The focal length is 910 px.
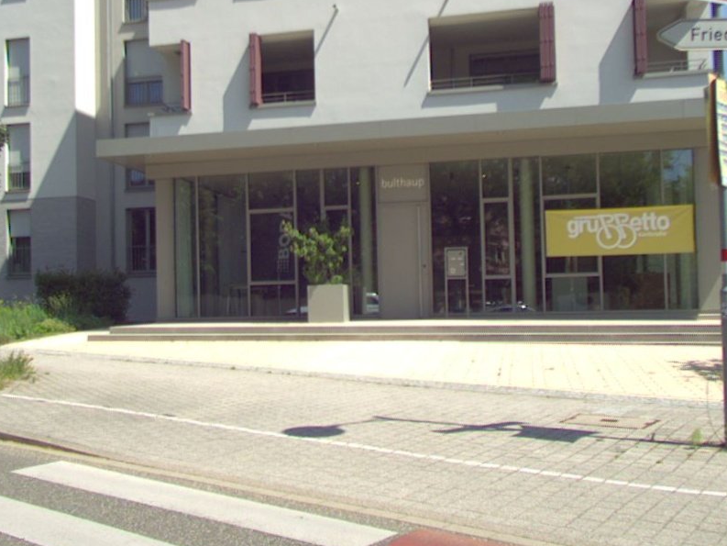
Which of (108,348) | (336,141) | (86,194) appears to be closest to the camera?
(108,348)

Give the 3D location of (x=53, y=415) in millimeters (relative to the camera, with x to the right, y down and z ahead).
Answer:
(-3251, 1446, 9301)

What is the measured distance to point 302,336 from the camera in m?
18.2

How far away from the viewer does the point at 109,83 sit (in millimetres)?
30853

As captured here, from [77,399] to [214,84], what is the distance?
42.1ft

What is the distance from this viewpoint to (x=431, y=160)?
20.9 meters

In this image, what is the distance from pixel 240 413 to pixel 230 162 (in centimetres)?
1279

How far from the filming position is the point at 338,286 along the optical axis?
1999 centimetres

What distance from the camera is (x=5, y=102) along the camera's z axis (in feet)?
98.9

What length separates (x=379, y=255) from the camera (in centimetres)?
2123

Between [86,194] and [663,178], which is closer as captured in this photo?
[663,178]

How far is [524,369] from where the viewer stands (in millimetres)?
13706

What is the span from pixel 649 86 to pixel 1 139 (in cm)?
1654

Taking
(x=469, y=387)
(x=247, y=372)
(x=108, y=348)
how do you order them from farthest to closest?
(x=108, y=348) > (x=247, y=372) > (x=469, y=387)

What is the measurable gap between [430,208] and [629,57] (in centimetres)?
526

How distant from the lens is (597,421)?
9079mm

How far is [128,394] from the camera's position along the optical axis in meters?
11.2

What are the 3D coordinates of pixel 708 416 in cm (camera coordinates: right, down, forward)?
(335, 136, 940)

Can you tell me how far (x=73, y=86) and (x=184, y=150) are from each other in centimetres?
1136

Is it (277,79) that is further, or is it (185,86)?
(277,79)

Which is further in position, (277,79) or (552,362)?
(277,79)

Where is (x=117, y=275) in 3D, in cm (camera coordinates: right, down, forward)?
(-707, 9, 2569)

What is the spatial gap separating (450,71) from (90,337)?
11.3 meters
